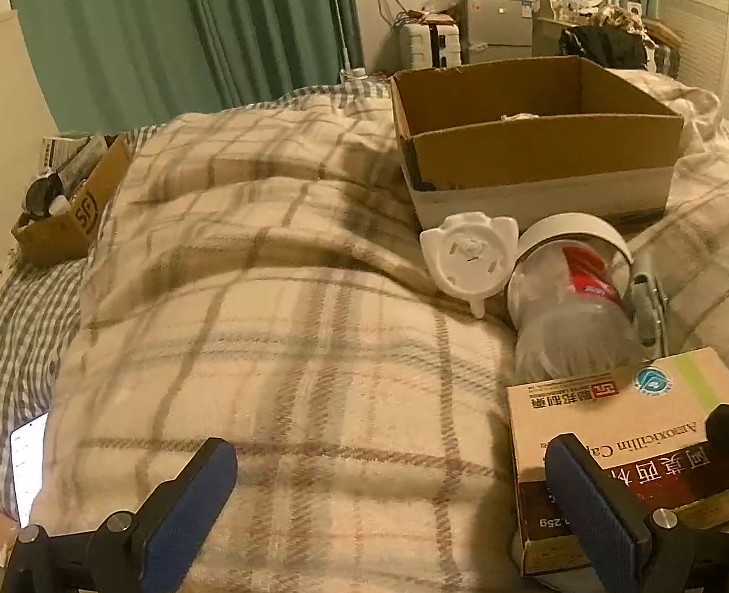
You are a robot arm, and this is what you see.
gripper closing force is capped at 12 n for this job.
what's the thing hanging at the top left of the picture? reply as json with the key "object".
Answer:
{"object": "green curtain"}
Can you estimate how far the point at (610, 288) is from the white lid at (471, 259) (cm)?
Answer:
It comes to 7.2 cm.
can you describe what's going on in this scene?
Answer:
a gripper is reaching over a bed covered with a beige plaid blanket. on the right side there's a medicine box, a clear plastic container, a white plastic piece and an open cardboard box. green curtains, a suitcase and some clutter are in the background.
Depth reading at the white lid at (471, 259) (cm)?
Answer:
The white lid at (471, 259) sits about 18.2 cm away.
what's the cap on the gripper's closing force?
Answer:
12 n
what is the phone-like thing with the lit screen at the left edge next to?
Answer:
it's next to the plaid blanket.
